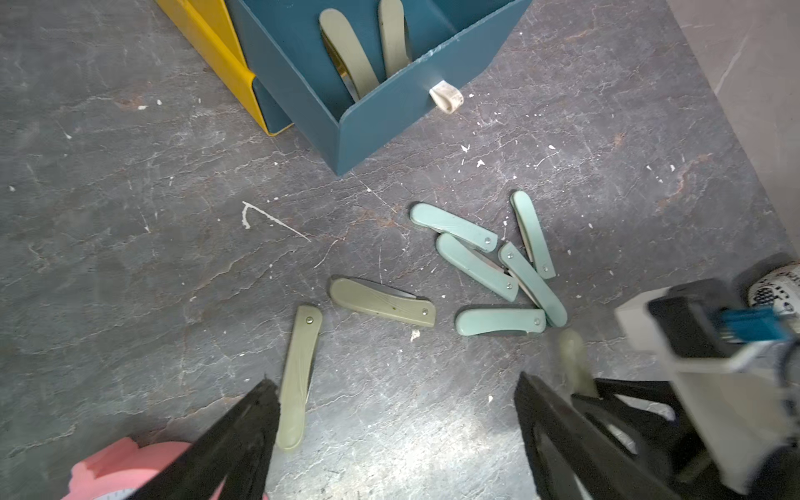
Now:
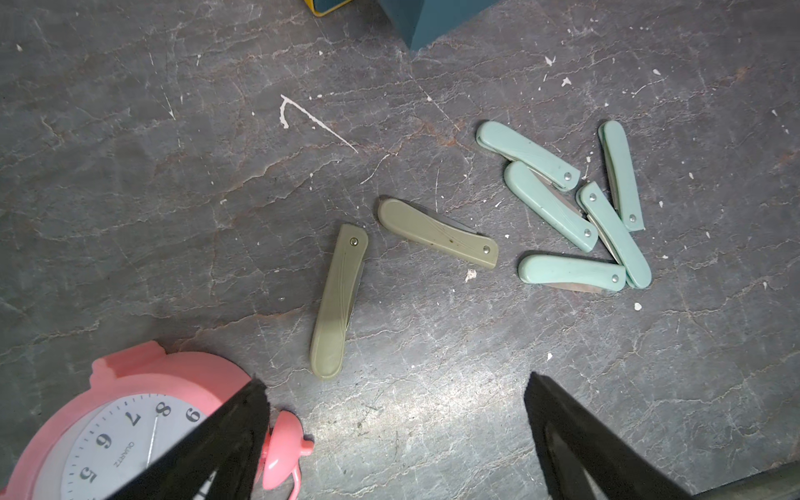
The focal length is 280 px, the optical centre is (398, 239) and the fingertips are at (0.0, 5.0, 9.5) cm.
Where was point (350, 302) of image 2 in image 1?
[309, 374]
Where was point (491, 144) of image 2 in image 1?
[422, 222]
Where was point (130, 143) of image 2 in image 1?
[109, 258]
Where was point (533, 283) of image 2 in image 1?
[468, 335]
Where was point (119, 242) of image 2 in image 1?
[96, 348]
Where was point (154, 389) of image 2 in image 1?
[128, 485]
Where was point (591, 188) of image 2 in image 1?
[508, 247]
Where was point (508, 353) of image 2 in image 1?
[454, 401]
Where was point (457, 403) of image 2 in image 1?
[411, 456]
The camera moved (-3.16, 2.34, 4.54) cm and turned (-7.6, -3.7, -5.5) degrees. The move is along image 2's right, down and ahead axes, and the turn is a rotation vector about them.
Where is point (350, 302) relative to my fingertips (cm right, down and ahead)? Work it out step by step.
Match in image 1: (309, 374)
Lens distortion: small
Without the rotation = (309, 374) rotated by (7.6, 3.7, 5.5) degrees = (323, 321)
Parallax in x = 323 - 350 = -27 px
Pixels from centre = 323 - 398 = -75 px
Depth = (focal length × move right - pixels from centre × move ahead) / parallax = (280 × (-3.16) - (-75) × 4.54) / (-27) = (-884.8 - (-340.5)) / (-27) = -544.3 / (-27) = 20.2 cm
Right of the camera ≈ -3.5 cm
Down from the camera ≈ 4.2 cm
From the fingertips = (right, down, depth) - fingertips = (-3.5, 4.2, 20.2) - (0.0, 5.0, 9.5) = (-3.5, -0.8, 10.7) cm
Would closing now pinch that exact spot? no
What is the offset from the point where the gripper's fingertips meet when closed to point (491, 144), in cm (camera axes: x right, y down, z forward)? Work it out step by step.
Match in image 1: (422, 222)
Lens distortion: small
Without the rotation = (422, 222) rotated by (7.6, 3.7, 5.5) degrees = (444, 187)
Parallax in x = 444 - 491 = -47 px
Pixels from centre = 444 - 398 = 46 px
Depth = (focal length × move right - pixels from centre × move ahead) / parallax = (280 × (-3.16) - 46 × 4.54) / (-47) = (-884.8 - 208.84) / (-47) = -1093.64 / (-47) = 23.3 cm
Right of the camera ≈ 7.7 cm
Down from the camera ≈ -7.3 cm
From the fingertips = (right, down, depth) - fingertips = (7.7, -7.3, 23.3) - (0.0, 5.0, 9.5) = (7.7, -12.3, 13.8) cm
Would closing now pinch that exact spot? no
